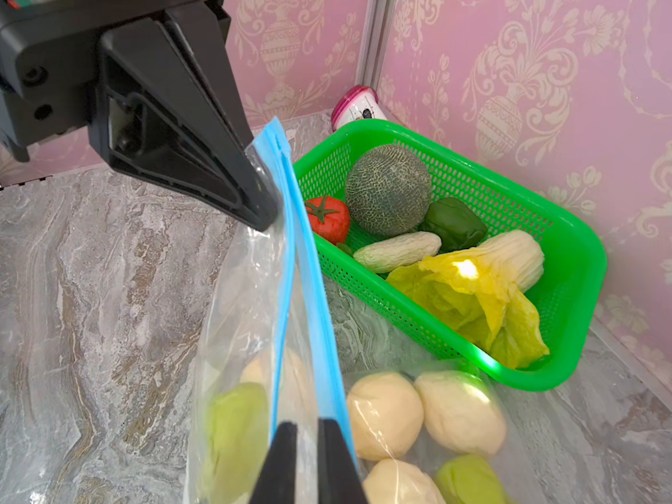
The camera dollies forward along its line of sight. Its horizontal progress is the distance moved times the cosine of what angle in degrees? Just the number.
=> 51
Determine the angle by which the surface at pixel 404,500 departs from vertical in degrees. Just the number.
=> 73
